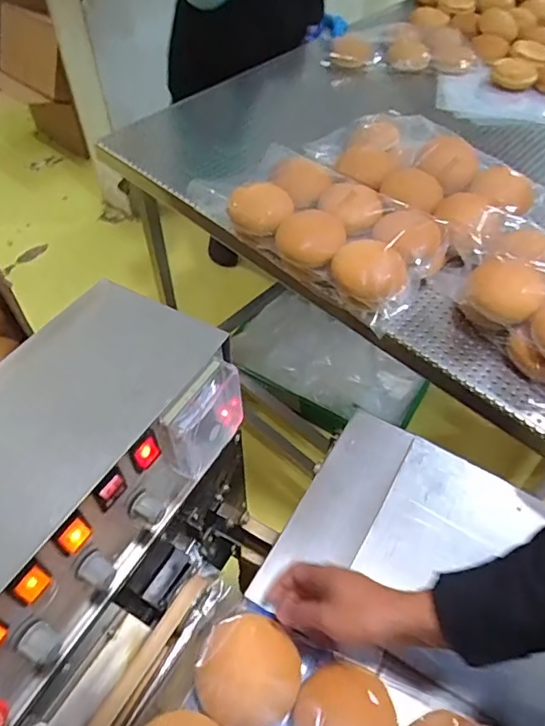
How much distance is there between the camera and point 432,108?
45.84 inches

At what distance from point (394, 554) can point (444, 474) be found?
4.67 inches

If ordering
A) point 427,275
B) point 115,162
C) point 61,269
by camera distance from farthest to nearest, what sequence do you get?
point 61,269 > point 115,162 > point 427,275

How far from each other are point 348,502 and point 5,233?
192.2 centimetres

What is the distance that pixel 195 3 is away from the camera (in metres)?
1.170

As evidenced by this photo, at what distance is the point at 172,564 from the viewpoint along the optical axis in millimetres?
538

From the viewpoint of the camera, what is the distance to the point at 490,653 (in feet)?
1.370

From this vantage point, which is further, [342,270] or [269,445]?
[269,445]

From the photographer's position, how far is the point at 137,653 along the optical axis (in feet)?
1.540

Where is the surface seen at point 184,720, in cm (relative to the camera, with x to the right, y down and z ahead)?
(-7.8, 31.8, 47.7)

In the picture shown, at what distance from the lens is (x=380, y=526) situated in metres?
0.620

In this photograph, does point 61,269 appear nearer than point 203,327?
No

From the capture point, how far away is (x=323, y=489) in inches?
25.30

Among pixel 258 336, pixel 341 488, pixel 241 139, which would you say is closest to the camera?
pixel 341 488

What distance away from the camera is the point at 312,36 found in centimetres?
131.7

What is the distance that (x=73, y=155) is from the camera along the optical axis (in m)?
2.401

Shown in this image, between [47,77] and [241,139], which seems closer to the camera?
[241,139]

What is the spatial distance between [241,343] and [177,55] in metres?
0.791

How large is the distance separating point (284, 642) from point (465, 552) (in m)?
0.232

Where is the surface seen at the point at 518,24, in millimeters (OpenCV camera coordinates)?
(567, -779, 1225)

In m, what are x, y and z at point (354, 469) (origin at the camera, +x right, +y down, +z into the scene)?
(0.103, 0.133, 0.664)

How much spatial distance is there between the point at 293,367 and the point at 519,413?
1071 mm

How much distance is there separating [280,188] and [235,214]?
0.261 feet
